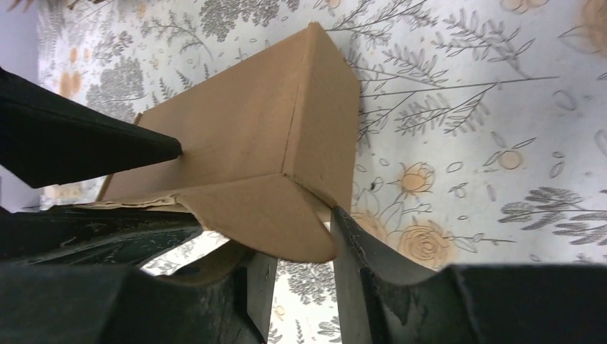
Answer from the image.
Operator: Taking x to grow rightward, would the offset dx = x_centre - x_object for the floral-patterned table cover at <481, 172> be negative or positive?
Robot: Negative.
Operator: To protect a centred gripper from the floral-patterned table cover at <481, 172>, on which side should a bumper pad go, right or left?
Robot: Right.
